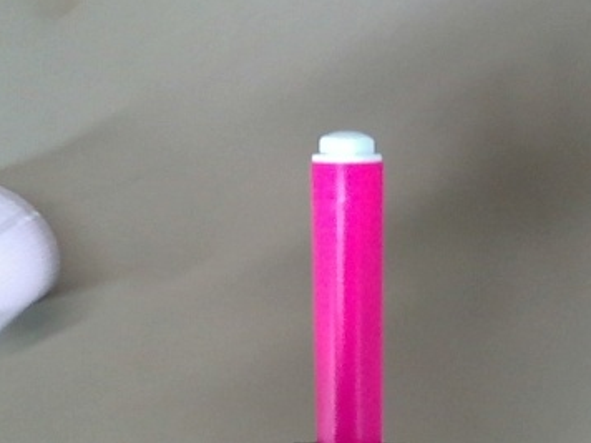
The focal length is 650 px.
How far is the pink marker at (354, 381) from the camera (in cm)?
15.3
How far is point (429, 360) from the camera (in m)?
0.39
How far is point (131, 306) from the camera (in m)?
0.38
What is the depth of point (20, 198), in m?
0.36
